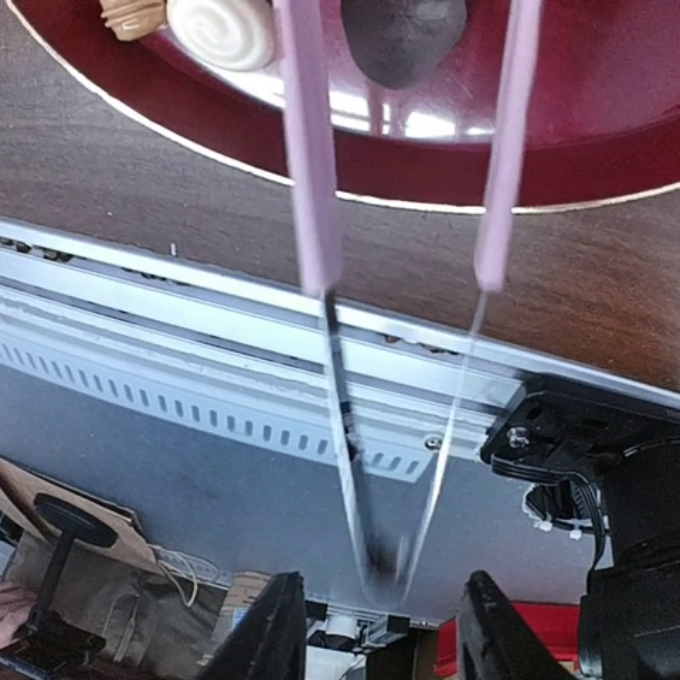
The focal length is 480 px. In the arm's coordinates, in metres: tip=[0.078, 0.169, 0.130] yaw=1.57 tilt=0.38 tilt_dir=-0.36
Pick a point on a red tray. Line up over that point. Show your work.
Red tray: pixel (656, 95)
Going straight down, the gripper lands at: (421, 254)
Error right in the picture ≈ 0.073 m
Error up in the picture ≈ 0.073 m
Picture right, in the arm's axes = (cos(yaw), sin(yaw)) = (cos(1.57), sin(1.57)) = (0.001, 1.000)
Picture up, in the arm's axes = (-sin(yaw), cos(yaw)) = (-1.000, 0.001)
Move = error right × picture right + error up × picture up = 0.073 × (0.001, 1.000) + 0.073 × (-1.000, 0.001) = (-0.073, 0.073) m
Target = tip + move = (0.078, 0.169) + (-0.073, 0.073) = (0.005, 0.242) m
Length of the move = √((-0.073)² + 0.073²) = 0.103 m
Already lined up (within 0.02 m)? 0.103 ≥ 0.02, so no
